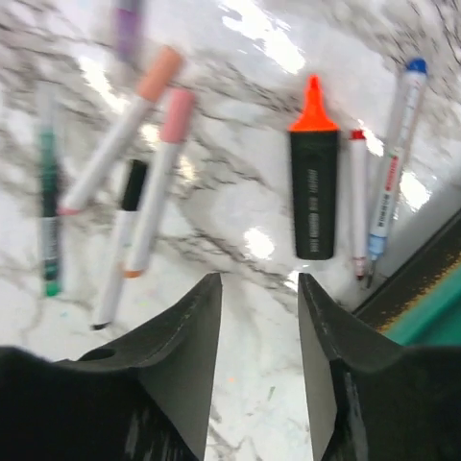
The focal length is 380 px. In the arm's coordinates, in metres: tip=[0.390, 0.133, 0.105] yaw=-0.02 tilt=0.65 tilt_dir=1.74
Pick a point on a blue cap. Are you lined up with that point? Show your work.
Blue cap: at (418, 64)
Where the gripper would land if lowered straight down: (283, 233)
Offset right in the picture ≈ 0.069 m
Offset up in the picture ≈ 0.091 m
Picture right, in the arm's axes = (cos(yaw), sin(yaw)) = (cos(-0.02), sin(-0.02)) = (1.000, -0.020)
Picture up, in the arm's axes = (-sin(yaw), cos(yaw)) = (0.020, 1.000)
Move = offset right × picture right + offset up × picture up = 0.069 × (1.000, -0.020) + 0.091 × (0.020, 1.000) = (0.071, 0.090) m
Goal = tip + move = (0.390, 0.133) + (0.071, 0.090) = (0.461, 0.223) m
Distance to move = √(0.071² + 0.090²) = 0.115 m
Lined up (within 0.02 m)? 0.115 ≥ 0.02, so no
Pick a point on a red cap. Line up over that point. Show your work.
Red cap: at (174, 129)
Where the gripper would land if lowered straight down: (283, 233)
Offset right in the picture ≈ -0.062 m
Offset up in the picture ≈ 0.063 m
Picture right, in the arm's axes = (cos(yaw), sin(yaw)) = (cos(-0.02), sin(-0.02)) = (1.000, -0.020)
Picture up, in the arm's axes = (-sin(yaw), cos(yaw)) = (0.020, 1.000)
Move = offset right × picture right + offset up × picture up = -0.062 × (1.000, -0.020) + 0.063 × (0.020, 1.000) = (-0.061, 0.064) m
Goal = tip + move = (0.390, 0.133) + (-0.061, 0.064) = (0.329, 0.197) m
Distance to move = √((-0.061)² + 0.064²) = 0.088 m
Lined up before the move (within 0.02 m)? 0.088 ≥ 0.02, so no
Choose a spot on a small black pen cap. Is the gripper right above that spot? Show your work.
Small black pen cap: at (135, 180)
Where the gripper would land if lowered straight down: (283, 233)
Offset right in the picture ≈ -0.089 m
Offset up in the picture ≈ 0.033 m
Picture right, in the arm's axes = (cos(yaw), sin(yaw)) = (cos(-0.02), sin(-0.02)) = (1.000, -0.020)
Picture up, in the arm's axes = (-sin(yaw), cos(yaw)) = (0.020, 1.000)
Move = offset right × picture right + offset up × picture up = -0.089 × (1.000, -0.020) + 0.033 × (0.020, 1.000) = (-0.088, 0.035) m
Goal = tip + move = (0.390, 0.133) + (-0.088, 0.035) = (0.302, 0.168) m
Distance to move = √((-0.088)² + 0.035²) = 0.095 m
Lined up (within 0.02 m)? 0.095 ≥ 0.02, so no
